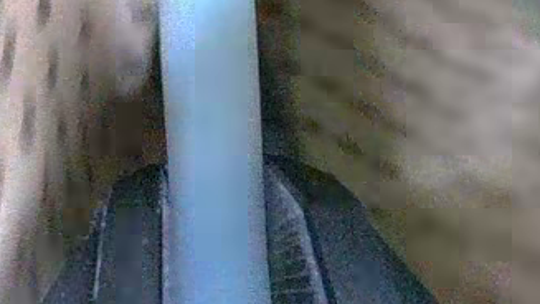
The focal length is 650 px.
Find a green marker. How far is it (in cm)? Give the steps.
Position in the image: (215, 147)
Edges: (165, 126), (261, 123)
Apparent size = sqrt((261 - 165)^2 + (126 - 123)^2) = 96 px
Real size: about 1.3 cm
Depth = focal length * real size / apparent size = 650 * 1.3 / 96 = 8.8 cm
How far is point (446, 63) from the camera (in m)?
0.089
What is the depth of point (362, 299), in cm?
6.6
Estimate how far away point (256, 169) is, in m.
0.089
